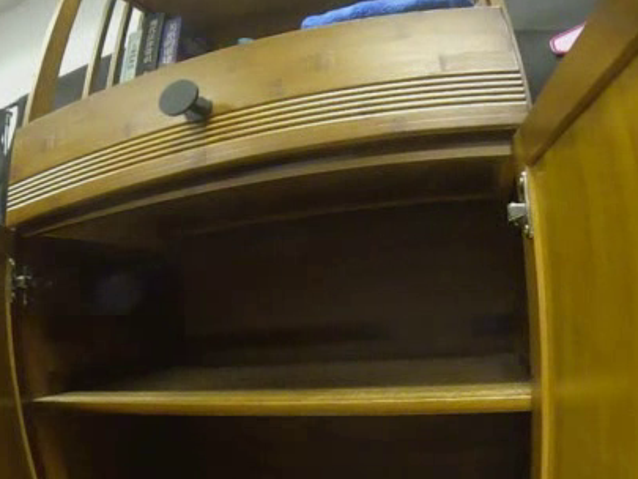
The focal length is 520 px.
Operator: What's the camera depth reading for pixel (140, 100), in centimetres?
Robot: 50.3
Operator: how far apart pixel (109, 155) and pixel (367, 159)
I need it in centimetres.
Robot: 27.2
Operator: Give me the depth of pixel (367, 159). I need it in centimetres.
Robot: 41.6
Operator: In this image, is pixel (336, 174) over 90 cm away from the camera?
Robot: No
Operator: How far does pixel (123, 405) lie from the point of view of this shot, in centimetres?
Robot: 45.2
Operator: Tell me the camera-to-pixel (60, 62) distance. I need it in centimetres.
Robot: 63.3
